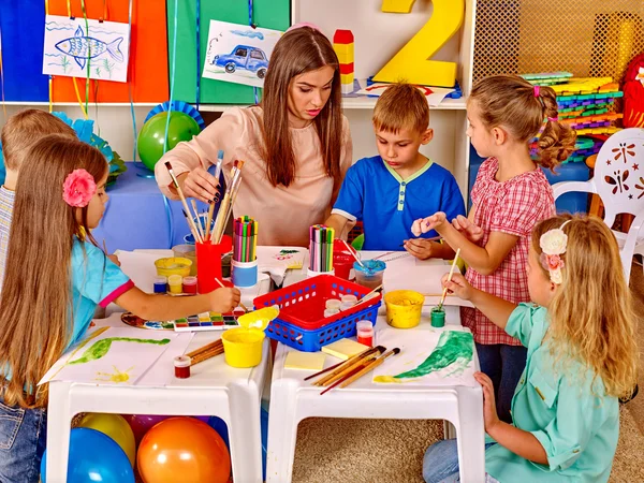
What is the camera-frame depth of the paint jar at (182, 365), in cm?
127.5
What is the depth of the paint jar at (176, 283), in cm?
162.3
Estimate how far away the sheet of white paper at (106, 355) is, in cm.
135.6
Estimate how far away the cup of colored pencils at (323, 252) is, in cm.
166.0
